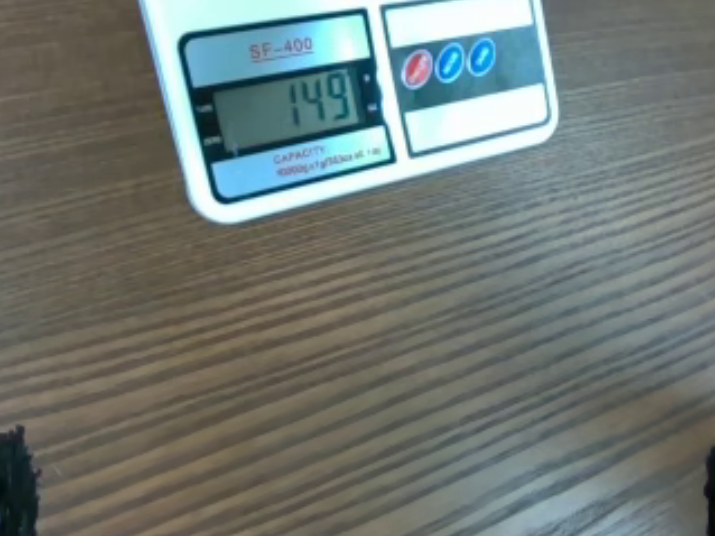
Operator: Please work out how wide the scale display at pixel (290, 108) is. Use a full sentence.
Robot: The scale display at pixel (290, 108) measures 0.020 m across.
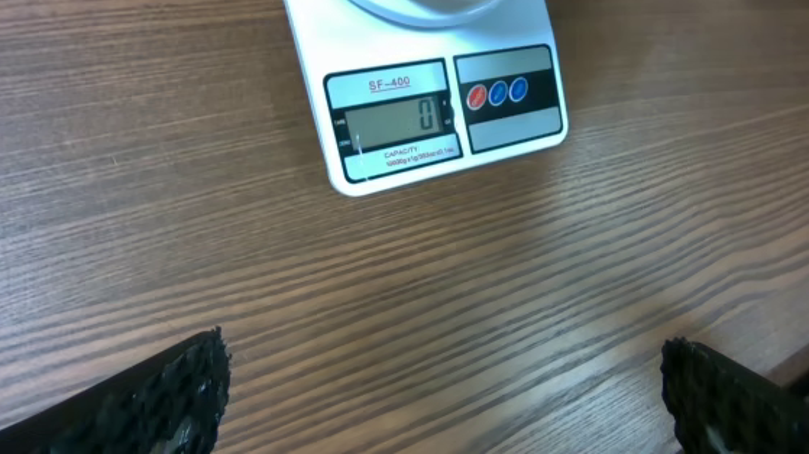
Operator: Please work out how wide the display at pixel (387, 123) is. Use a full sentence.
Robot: The display at pixel (387, 123) measures 0.020 m across.
